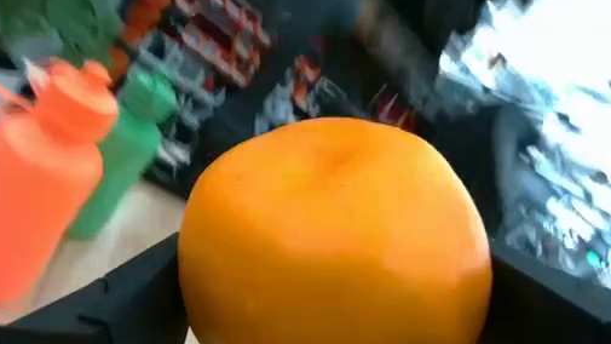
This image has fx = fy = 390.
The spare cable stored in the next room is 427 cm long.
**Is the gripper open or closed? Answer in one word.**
Open

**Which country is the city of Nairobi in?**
Nairobi is in Kenya.

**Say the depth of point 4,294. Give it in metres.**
roughly 0.28 meters

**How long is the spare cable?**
The spare cable is 427 cm long.

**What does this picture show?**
A blurry close-up shows a rounded orange object between dark gripper parts, with orange-red and green bottles on the left and a cluttered background.

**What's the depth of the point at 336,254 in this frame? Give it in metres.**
roughly 0.07 meters

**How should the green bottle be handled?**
Grip it gently around its body and keep it upright in case there is liquid inside.

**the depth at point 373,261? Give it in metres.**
roughly 0.07 meters

